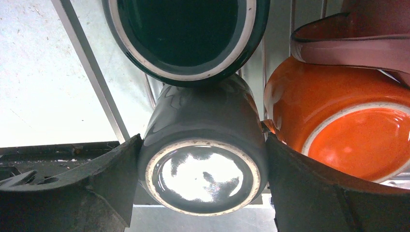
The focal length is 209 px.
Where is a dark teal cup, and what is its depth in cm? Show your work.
Position in the image: (184, 34)
Edge pixels: (117, 43), (258, 43)
Apparent size = 258 - 117 = 141 px
Real size ~ 7.2 cm
Distance from the camera = focal length * real size / apparent size = 209 * 7.2 / 141 = 10.7 cm
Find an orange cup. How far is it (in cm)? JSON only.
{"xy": [338, 110], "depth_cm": 11.4}
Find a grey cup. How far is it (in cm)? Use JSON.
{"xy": [203, 179], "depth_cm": 11.8}
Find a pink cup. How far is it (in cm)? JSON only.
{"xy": [358, 43], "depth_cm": 10.5}
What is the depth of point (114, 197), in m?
0.095
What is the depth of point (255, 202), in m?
0.359
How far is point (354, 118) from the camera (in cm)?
11.5
